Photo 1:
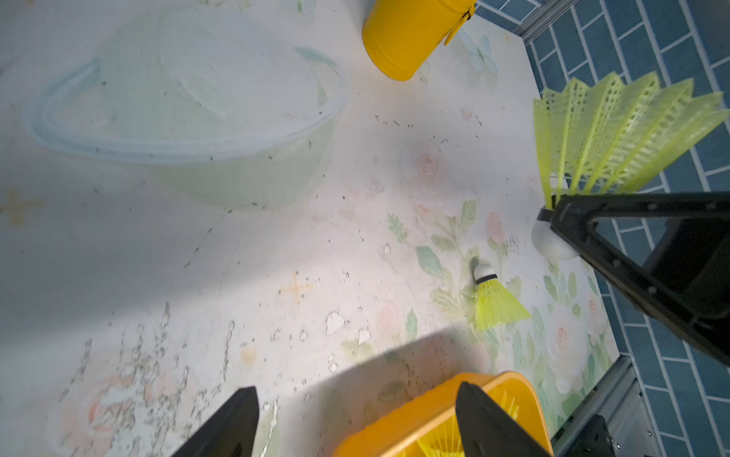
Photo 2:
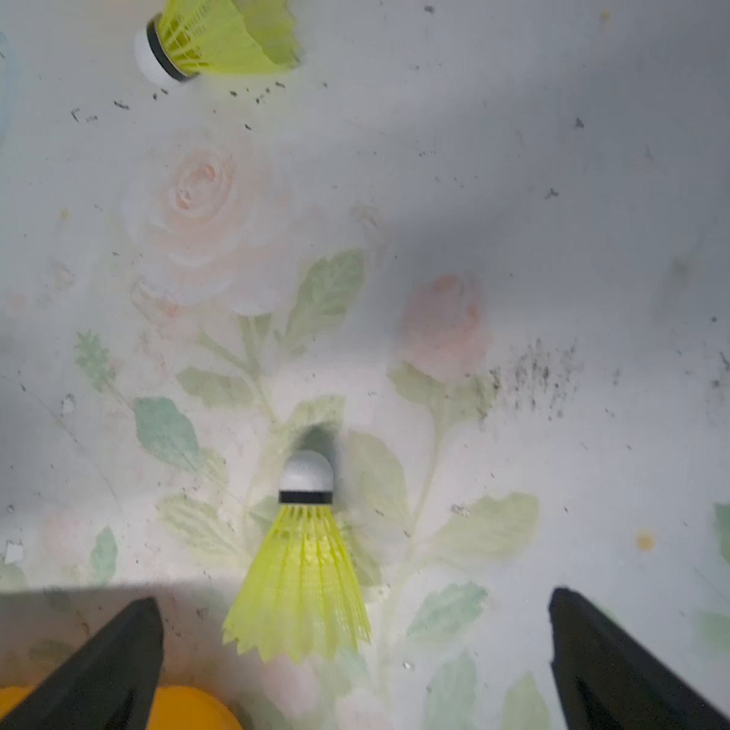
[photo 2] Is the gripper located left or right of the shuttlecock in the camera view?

right

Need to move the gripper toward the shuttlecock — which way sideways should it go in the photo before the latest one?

right

